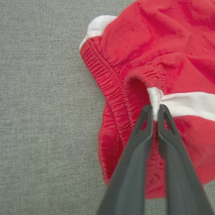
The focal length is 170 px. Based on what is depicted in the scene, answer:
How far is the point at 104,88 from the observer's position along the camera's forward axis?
0.463 ft

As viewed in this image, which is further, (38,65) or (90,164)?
(38,65)

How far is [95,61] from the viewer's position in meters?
0.14

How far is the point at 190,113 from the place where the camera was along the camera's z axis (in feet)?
0.38

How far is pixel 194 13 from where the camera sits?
14.9 centimetres

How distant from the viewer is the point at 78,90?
6.06 inches

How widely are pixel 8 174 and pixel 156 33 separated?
0.16 metres

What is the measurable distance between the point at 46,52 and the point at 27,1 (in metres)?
0.07

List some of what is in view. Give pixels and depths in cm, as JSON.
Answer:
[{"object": "gathered waistband", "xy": [109, 82], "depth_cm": 13.9}]

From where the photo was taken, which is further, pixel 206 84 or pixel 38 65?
pixel 38 65

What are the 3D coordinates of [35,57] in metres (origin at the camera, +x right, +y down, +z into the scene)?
(-0.063, -0.045, 0.164)

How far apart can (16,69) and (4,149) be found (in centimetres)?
6.7

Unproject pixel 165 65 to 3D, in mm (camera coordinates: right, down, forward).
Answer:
(46, -34, 123)

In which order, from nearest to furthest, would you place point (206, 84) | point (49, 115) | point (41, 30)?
point (206, 84) < point (49, 115) < point (41, 30)

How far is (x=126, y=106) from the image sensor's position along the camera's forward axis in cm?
13.0

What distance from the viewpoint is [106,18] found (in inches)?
5.42

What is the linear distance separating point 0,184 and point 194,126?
14.5 cm

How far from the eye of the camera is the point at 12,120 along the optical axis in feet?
0.48
